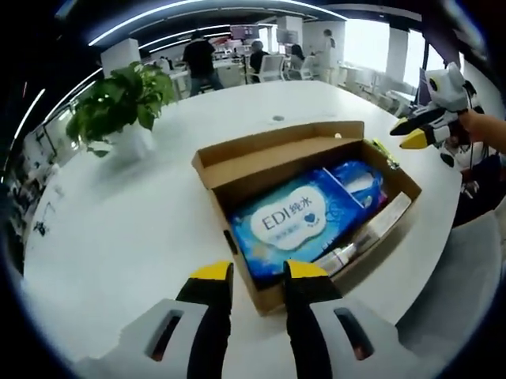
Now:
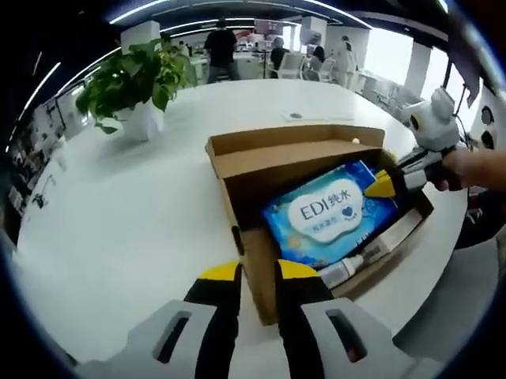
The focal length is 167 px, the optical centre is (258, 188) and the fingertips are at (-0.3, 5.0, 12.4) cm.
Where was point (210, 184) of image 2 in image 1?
[200, 195]
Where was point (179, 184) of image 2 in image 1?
[173, 198]
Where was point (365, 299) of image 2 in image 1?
[363, 287]
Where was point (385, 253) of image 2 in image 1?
[375, 240]
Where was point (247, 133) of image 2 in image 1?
[232, 142]
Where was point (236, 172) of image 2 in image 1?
[224, 181]
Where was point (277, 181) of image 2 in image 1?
[262, 184]
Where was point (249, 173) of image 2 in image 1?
[236, 180]
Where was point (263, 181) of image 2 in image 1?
[249, 186]
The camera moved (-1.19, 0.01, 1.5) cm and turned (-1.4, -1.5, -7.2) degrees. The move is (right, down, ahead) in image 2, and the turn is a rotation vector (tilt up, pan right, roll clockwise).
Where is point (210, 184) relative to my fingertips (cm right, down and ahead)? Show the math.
In image 1: (200, 195)
Lens distortion: small
Corrected for the turn = (200, 195) rotated by (1.4, 1.5, 7.2) degrees = (205, 184)
Parallax in x = 205 - 210 = -5 px, too small to triangulate
Estimated depth ~ 29.6 cm
Right of the camera ~ -8.8 cm
Down from the camera ~ -0.7 cm
Offset = (right, down, depth) - fingertips = (-8.8, -0.7, 29.6) - (-0.3, 5.0, 12.4) = (-8.5, -5.7, 17.2) cm
Would the fingertips close on that exact spot? no
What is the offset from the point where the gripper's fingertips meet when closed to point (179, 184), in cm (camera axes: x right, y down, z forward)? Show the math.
In image 1: (173, 198)
Lens distortion: small
Corrected for the turn = (173, 198) rotated by (1.4, 1.5, 7.2) degrees = (178, 184)
Parallax in x = 178 - 179 = -1 px, too small to triangulate
Estimated depth ~ 29.6 cm
Right of the camera ~ -15.2 cm
Down from the camera ~ -0.8 cm
Offset = (right, down, depth) - fingertips = (-15.2, -0.8, 29.6) - (-0.3, 5.0, 12.4) = (-14.9, -5.8, 17.2) cm
Would the fingertips close on that exact spot? no
